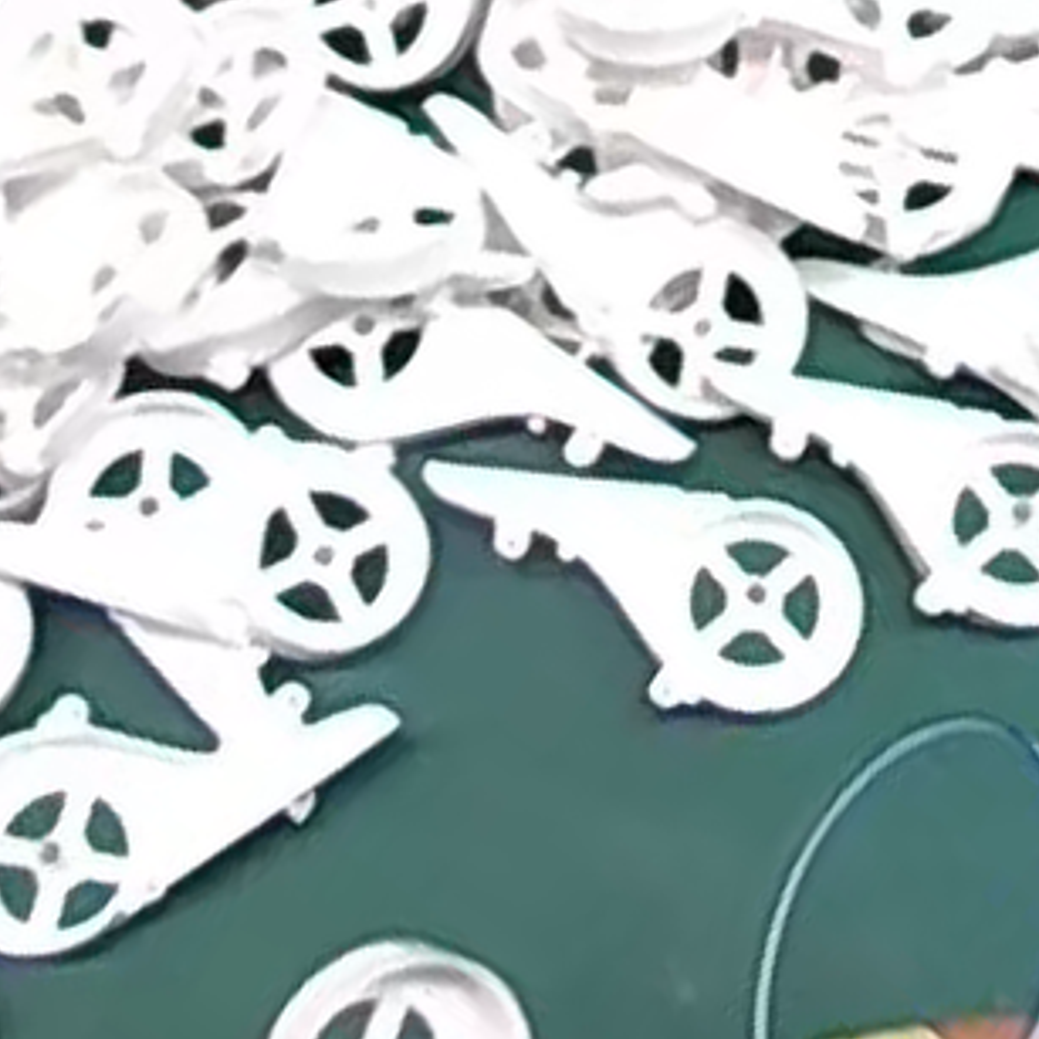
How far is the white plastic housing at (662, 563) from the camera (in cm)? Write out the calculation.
Edges: (434, 497), (845, 547)
Physical size ≈ 8.9 cm
Size in pixels = √((845 - 434)² + (547 - 497)²) = 414 px
Focal length ≈ 2260 px
Distance = focal length · physical size / size in pixels = 2260 · 8.9 / 414 = 48.6 cm
